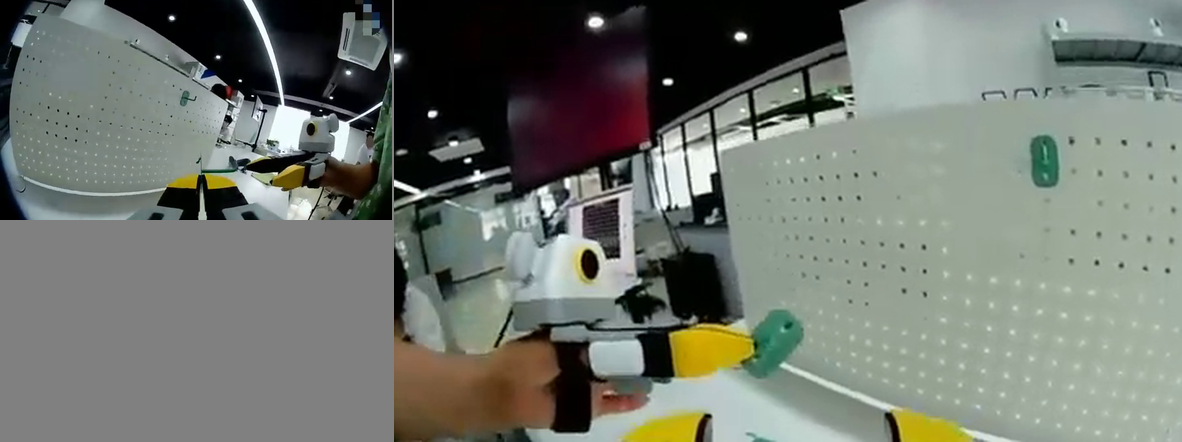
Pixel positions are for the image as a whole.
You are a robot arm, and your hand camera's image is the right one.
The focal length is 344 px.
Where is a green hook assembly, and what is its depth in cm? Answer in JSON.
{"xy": [776, 339], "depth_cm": 19.2}
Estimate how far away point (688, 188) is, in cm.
539.5
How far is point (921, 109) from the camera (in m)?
0.30
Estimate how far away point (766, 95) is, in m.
4.28
